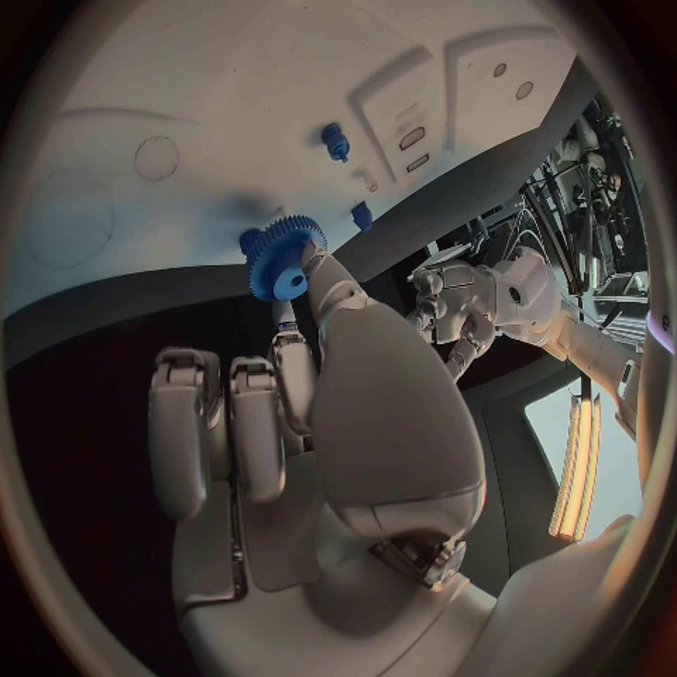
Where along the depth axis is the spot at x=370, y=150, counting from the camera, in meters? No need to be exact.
0.12 meters from the camera.

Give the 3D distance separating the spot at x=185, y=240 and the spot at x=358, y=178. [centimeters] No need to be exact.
It comes to 15 centimeters.

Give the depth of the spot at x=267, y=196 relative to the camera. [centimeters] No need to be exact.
It's about 12 centimeters away.

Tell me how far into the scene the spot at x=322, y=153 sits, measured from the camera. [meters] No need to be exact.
It's about 0.11 meters away.

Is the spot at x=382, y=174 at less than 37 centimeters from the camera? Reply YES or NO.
YES

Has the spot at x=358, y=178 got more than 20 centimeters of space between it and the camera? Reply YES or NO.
NO

